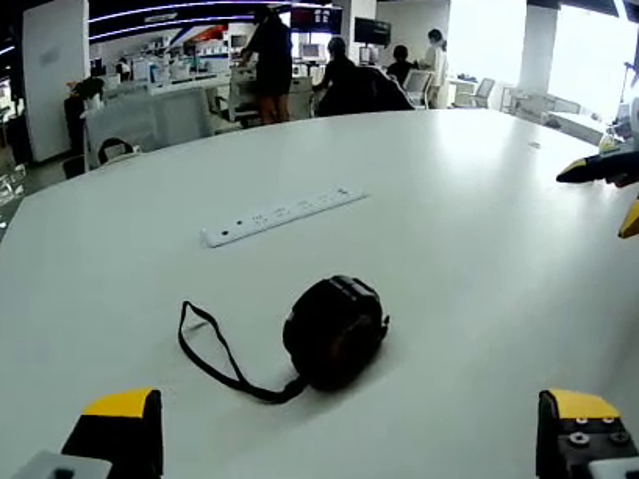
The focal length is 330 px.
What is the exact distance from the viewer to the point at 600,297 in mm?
342

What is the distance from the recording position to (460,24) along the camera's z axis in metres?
4.774

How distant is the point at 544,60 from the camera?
3.806 meters

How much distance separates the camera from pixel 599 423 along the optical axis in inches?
2.30

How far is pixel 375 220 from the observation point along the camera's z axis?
524 millimetres

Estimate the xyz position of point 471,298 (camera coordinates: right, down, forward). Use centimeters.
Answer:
(18.1, 7.2, 36.2)

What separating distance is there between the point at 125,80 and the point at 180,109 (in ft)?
15.308

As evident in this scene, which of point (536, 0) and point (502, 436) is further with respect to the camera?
point (536, 0)

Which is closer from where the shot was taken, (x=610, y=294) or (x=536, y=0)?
(x=610, y=294)

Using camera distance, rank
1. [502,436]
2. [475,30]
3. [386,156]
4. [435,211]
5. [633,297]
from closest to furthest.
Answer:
[502,436] < [633,297] < [435,211] < [386,156] < [475,30]

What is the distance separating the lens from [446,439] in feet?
0.721

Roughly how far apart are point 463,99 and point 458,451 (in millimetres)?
5559

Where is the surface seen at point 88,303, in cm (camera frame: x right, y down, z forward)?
(-31.0, 8.1, 35.3)

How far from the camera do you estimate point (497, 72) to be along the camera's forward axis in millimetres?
4577

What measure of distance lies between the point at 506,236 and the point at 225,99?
333.5cm

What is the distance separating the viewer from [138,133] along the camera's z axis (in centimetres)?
89.3

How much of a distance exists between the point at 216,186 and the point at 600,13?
580.3 cm

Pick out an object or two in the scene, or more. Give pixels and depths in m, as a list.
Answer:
- tape [333,328]: 0.240 m
